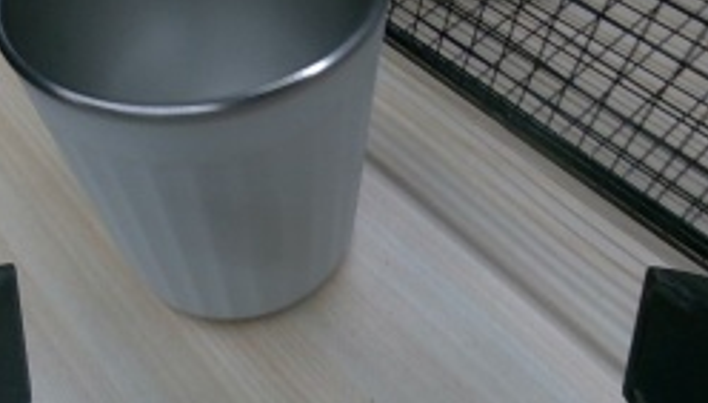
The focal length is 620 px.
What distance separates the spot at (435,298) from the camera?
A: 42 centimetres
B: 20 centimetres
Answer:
B
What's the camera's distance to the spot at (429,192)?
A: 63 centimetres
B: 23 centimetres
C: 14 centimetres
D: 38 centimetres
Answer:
B
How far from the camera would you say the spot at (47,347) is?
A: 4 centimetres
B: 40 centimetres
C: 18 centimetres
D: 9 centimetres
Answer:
C
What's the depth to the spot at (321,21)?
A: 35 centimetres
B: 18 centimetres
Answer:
B
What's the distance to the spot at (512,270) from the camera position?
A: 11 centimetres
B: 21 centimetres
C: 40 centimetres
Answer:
B
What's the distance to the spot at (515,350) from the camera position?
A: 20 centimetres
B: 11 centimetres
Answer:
A
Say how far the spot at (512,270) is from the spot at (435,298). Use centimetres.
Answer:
3 centimetres
